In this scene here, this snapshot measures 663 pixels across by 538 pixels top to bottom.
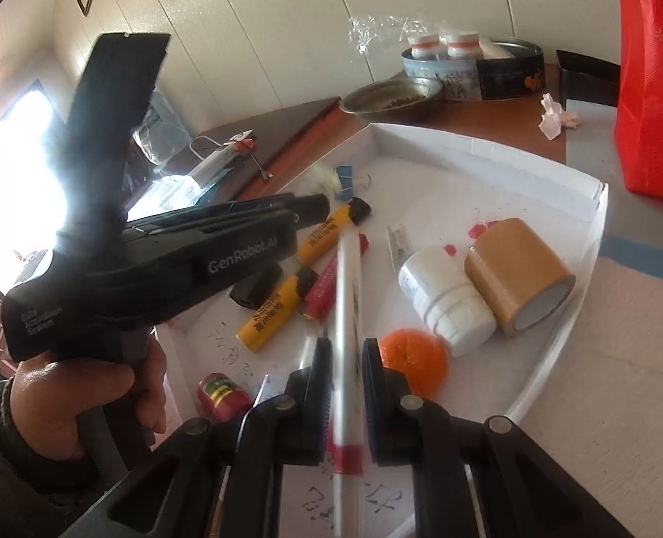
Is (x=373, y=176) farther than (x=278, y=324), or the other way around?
(x=373, y=176)

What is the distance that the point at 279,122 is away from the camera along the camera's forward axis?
786 millimetres

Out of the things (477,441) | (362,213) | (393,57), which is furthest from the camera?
(393,57)

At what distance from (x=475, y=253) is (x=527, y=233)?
3.3 cm

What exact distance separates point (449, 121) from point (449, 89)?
0.078 meters

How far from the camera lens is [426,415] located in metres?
0.070

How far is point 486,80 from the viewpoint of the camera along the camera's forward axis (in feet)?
0.999

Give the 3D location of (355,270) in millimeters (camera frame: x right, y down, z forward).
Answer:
(13, 1, 155)

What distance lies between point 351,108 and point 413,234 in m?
0.262

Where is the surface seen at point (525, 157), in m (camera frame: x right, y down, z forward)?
(0.153, -0.089, 0.182)

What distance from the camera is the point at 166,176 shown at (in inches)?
37.32

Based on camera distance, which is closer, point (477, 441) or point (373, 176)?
point (477, 441)

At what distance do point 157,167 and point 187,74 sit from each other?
0.585 meters

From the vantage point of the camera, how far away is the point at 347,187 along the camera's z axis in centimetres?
27.4

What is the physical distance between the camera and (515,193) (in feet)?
0.687

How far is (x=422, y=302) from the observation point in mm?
154

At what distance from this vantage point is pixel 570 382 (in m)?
0.114

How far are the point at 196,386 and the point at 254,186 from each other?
0.470 meters

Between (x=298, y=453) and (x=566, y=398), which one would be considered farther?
(x=566, y=398)

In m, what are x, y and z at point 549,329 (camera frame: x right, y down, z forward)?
(0.130, 0.037, 0.137)

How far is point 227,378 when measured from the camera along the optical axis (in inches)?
7.31

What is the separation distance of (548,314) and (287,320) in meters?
0.181

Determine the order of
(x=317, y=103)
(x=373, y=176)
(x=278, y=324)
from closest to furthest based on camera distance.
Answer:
(x=278, y=324) < (x=373, y=176) < (x=317, y=103)
